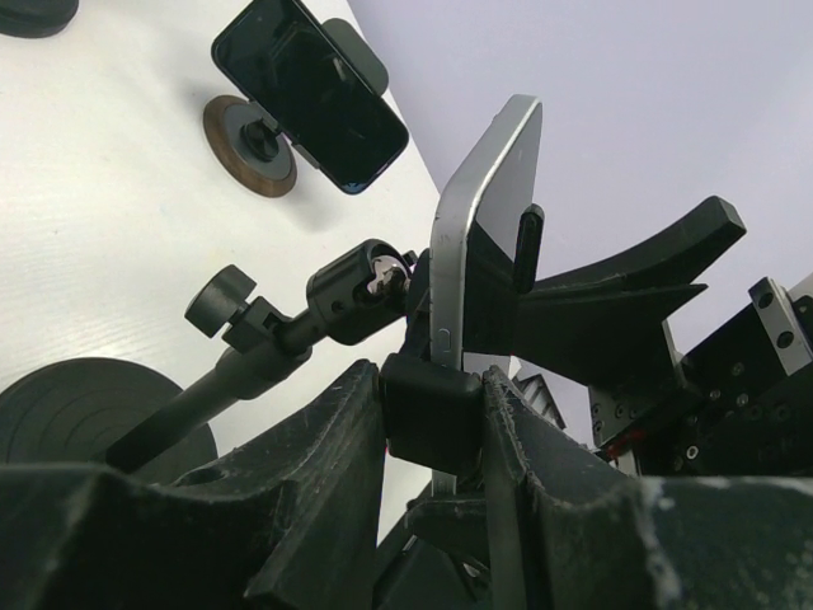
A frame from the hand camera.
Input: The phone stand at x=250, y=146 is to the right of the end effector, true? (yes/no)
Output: no
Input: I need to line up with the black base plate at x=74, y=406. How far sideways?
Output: 17.6 cm left
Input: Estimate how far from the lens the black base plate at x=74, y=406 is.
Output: 26.1 cm
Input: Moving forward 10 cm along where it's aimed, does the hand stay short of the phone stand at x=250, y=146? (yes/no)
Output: yes
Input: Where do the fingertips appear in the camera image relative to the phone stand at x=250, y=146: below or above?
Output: below
